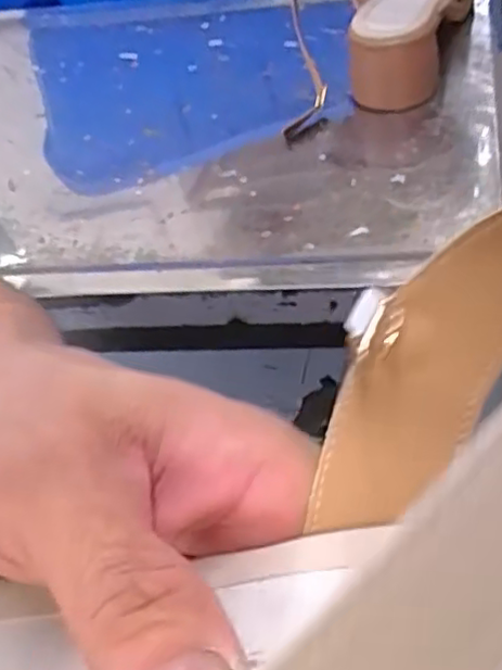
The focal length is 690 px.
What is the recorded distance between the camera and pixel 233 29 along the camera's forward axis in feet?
2.358

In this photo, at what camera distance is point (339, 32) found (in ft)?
2.157

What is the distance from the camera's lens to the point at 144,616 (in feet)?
0.358

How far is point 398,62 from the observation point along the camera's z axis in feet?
1.682

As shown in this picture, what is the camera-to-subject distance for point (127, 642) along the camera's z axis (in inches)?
4.27

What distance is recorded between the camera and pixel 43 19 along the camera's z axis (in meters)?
0.821

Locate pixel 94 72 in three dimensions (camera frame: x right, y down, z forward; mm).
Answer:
(-132, -230, 697)

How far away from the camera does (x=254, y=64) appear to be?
25.53 inches

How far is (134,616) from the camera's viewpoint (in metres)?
0.109

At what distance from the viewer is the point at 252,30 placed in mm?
701
